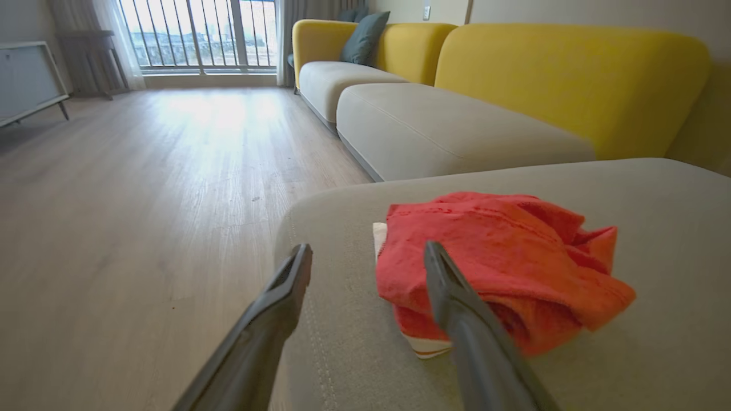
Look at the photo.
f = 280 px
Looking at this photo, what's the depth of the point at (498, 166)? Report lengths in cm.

71.2 cm.

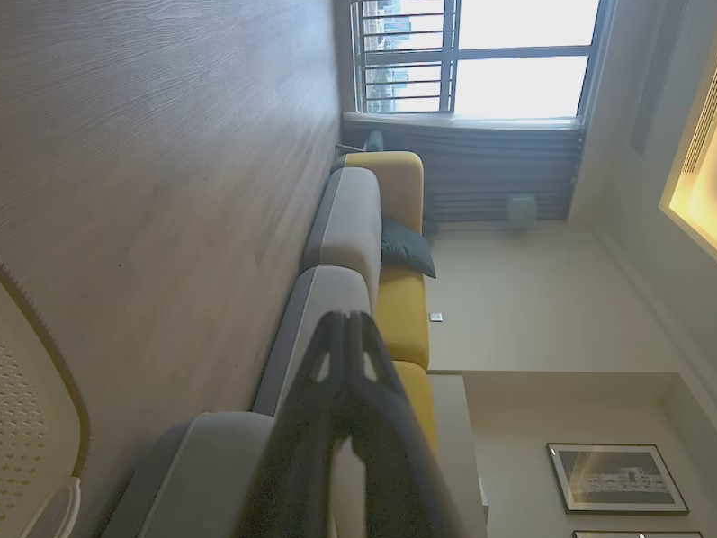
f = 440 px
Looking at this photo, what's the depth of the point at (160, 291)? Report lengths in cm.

92.1 cm.

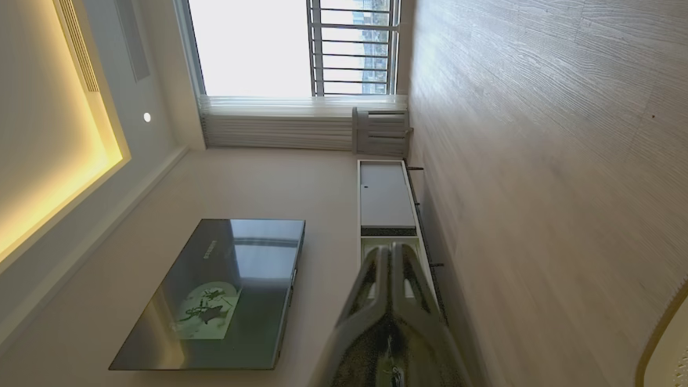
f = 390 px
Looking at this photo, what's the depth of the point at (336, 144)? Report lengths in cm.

401.7 cm.

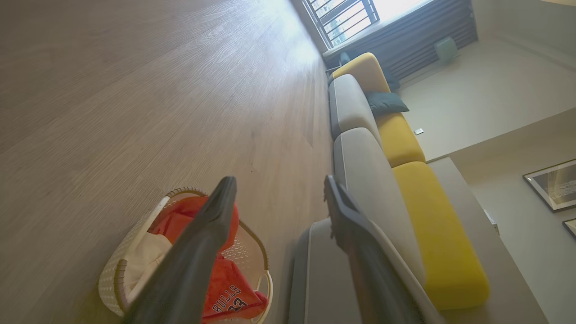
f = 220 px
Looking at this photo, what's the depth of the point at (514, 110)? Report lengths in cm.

211.2 cm.

